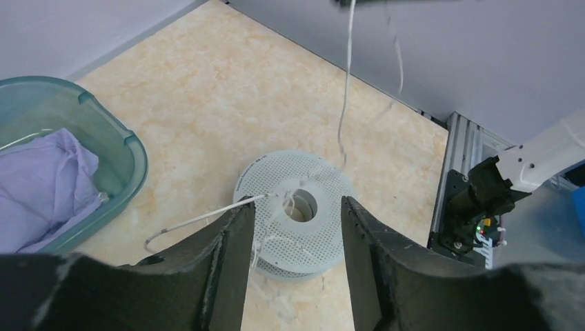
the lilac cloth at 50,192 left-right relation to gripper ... Left
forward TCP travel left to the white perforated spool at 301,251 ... 9.3 cm
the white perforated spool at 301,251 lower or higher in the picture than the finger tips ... Lower
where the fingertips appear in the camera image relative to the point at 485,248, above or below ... Above
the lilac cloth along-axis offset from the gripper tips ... 12.8 cm
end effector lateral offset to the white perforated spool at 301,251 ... Right by 0.6 cm
